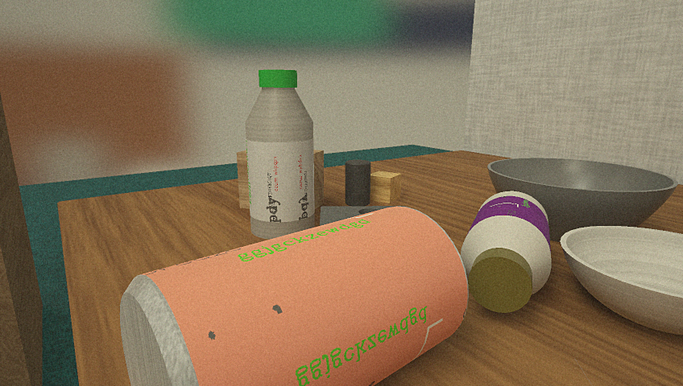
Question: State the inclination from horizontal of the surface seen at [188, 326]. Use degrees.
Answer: Around 35°

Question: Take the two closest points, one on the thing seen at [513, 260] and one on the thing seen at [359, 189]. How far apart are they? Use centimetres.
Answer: Around 13.8 centimetres

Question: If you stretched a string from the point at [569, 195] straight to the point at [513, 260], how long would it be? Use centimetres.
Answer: Around 12.4 centimetres

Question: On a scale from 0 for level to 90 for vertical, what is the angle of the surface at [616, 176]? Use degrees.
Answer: Around 66°

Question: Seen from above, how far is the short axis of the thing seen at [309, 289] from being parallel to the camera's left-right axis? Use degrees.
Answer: Around 49°

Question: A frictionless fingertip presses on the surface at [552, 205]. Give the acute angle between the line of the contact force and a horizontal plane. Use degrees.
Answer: Around 27°

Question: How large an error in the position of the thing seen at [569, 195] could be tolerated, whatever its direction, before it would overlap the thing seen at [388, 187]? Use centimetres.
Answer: Around 9.8 centimetres

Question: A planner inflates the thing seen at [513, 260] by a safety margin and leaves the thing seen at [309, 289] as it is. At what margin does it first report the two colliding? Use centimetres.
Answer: Around 2.9 centimetres

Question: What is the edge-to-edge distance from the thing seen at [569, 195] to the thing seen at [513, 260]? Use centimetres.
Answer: Around 1.9 centimetres

